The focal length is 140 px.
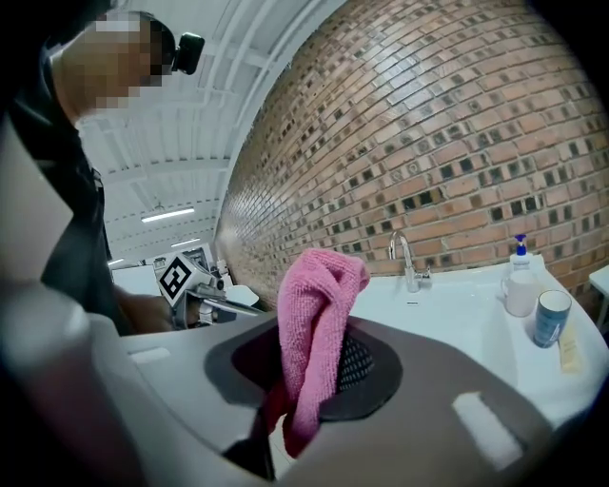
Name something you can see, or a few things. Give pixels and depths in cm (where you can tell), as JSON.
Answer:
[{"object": "faucet", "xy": [411, 279], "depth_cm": 46.3}, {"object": "pink cloth", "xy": [314, 332]}]

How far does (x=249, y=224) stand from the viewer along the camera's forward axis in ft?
5.893

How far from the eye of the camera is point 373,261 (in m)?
0.659

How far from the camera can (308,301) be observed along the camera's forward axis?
0.235 feet

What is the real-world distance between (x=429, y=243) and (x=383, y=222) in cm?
21.0

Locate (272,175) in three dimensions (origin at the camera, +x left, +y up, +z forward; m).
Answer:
(0.281, 0.548, 1.129)

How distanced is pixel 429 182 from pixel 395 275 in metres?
0.414

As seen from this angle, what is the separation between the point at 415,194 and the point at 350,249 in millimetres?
408

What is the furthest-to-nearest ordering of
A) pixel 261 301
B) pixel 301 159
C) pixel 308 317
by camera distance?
pixel 261 301
pixel 301 159
pixel 308 317

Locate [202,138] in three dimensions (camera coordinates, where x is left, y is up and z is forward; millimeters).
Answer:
(1449, 1429, 1488)

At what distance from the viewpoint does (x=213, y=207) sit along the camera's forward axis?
3.589 meters

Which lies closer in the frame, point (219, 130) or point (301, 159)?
point (301, 159)

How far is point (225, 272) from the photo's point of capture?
3.639 metres

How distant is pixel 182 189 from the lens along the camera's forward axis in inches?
93.67

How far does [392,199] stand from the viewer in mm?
524

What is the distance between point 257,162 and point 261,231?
2.397 feet

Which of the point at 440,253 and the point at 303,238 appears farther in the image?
the point at 303,238

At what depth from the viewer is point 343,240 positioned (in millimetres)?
763
